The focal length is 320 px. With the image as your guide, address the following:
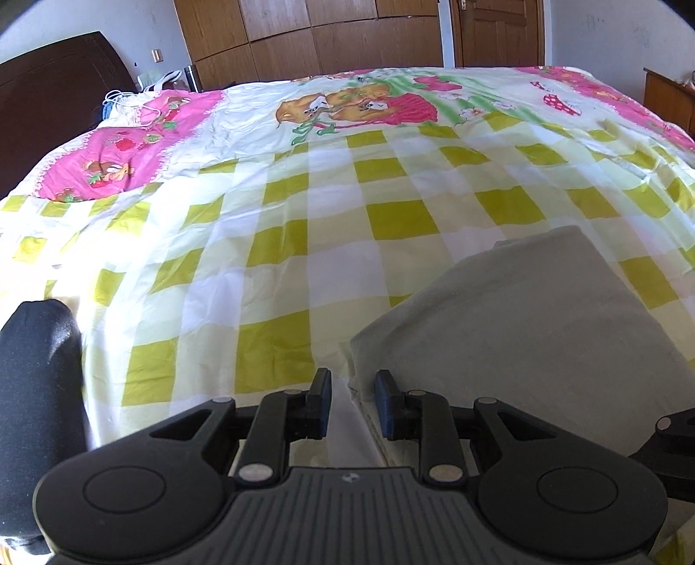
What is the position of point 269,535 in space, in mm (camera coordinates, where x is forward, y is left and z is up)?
(42, 13, -39)

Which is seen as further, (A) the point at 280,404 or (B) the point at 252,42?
(B) the point at 252,42

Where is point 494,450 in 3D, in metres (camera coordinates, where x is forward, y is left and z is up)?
(0.068, -0.036, -0.037)

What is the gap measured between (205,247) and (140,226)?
13.3 cm

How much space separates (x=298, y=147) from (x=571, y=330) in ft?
1.457

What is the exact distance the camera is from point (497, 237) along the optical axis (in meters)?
0.249

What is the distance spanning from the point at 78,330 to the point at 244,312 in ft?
0.680

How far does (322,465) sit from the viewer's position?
0.161 metres

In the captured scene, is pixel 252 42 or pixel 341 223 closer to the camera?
pixel 341 223

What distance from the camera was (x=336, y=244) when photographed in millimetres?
268

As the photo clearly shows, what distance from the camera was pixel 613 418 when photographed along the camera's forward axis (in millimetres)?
120

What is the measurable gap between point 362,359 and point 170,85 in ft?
5.415

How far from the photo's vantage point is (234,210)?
0.353 meters

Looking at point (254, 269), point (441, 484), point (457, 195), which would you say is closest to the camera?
point (441, 484)

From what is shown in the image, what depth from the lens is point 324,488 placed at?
5.4cm

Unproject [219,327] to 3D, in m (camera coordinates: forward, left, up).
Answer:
(0.230, 0.098, -0.021)

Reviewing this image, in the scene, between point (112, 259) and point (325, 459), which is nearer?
point (325, 459)

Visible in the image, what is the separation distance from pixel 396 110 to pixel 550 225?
407 millimetres

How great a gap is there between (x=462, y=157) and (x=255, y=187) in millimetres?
261

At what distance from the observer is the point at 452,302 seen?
0.178m

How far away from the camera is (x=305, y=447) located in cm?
16.9

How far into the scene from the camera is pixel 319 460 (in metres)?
0.163

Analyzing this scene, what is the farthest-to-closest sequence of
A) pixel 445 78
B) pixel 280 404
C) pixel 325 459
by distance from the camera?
pixel 445 78, pixel 325 459, pixel 280 404
